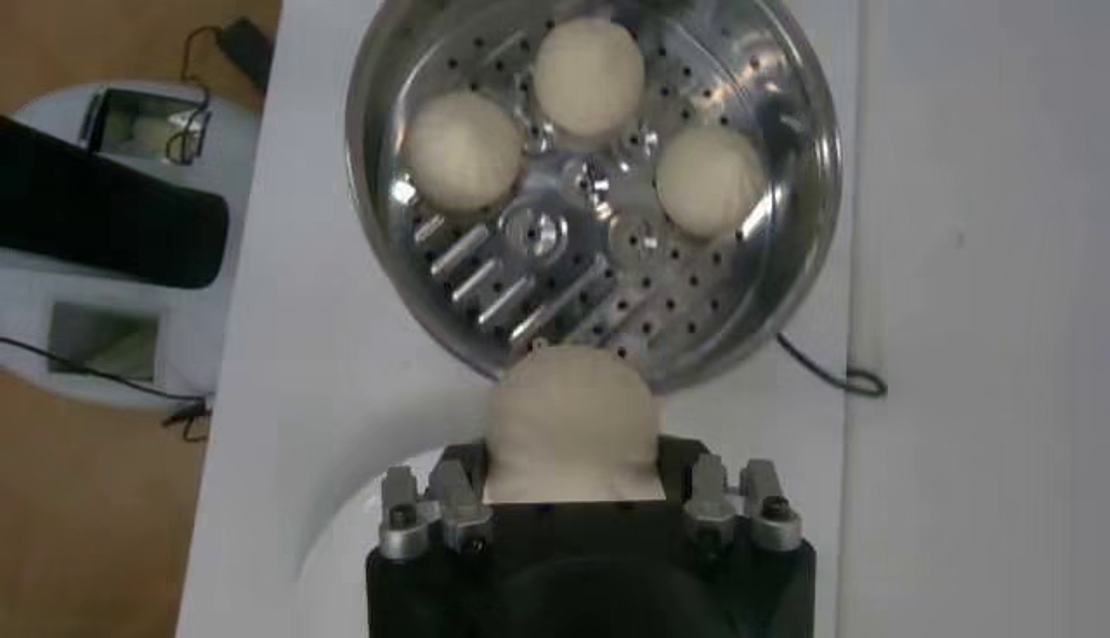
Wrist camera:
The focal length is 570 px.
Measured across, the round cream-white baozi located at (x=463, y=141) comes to 7.0 cm.
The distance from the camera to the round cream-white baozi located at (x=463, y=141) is 34.8 cm.
